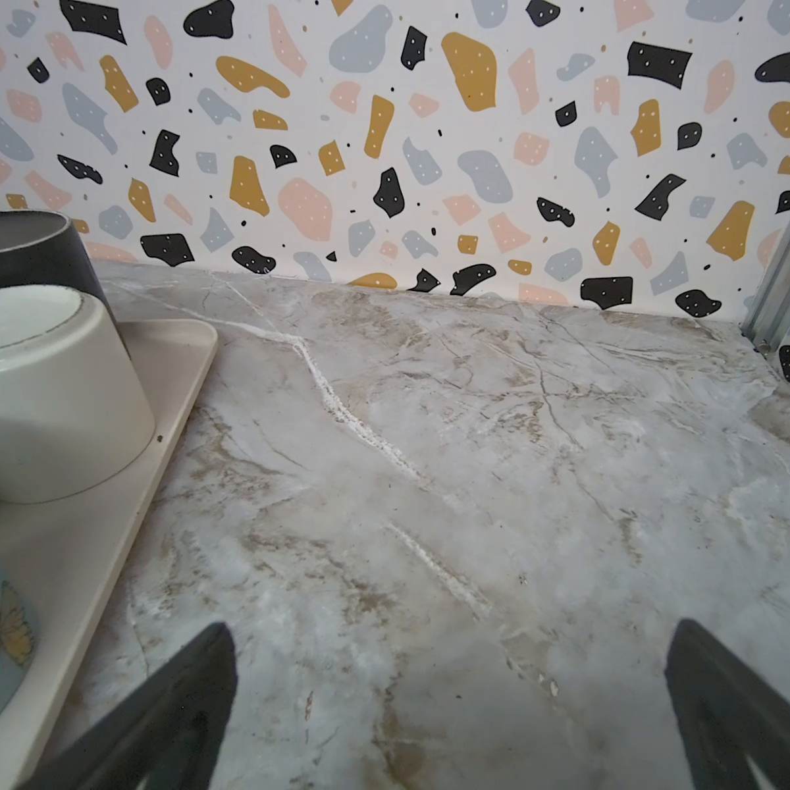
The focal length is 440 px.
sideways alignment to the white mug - left 20 centimeters
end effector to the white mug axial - 12 centimeters
